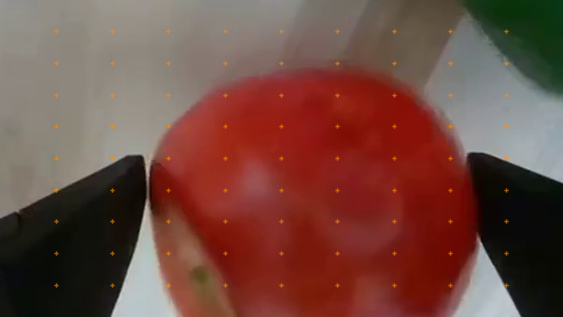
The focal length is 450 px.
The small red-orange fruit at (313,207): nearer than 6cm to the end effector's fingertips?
yes
